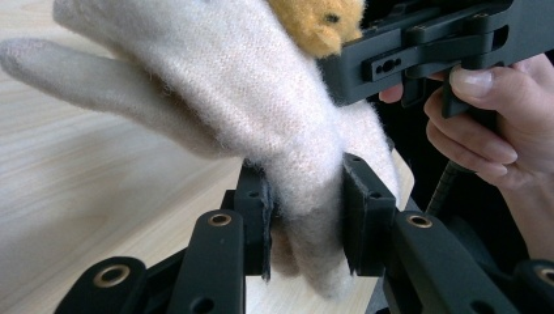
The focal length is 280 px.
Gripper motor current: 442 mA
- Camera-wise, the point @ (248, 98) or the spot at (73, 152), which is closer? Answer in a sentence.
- Between the point @ (248, 98) and the spot at (73, 152), the one that comes first in depth is the point @ (248, 98).
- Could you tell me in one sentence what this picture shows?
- Black gripper jaws hold a fuzzy, pale knitted item with a yellow fuzzy part over a light wooden surface, while a person's hand holds a black device at the right.
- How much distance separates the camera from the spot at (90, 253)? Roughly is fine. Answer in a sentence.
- From where the picture was taken, the spot at (90, 253) is about 7 inches away.
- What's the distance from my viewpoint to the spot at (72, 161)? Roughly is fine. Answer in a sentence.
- The image puts the spot at (72, 161) at a depth of 8 inches.
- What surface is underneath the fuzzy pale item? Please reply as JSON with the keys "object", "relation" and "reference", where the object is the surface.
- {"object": "light wooden surface", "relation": "under", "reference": "fuzzy pale item"}
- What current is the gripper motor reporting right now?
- 442 mA
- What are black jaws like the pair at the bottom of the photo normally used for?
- Gripping and holding objects
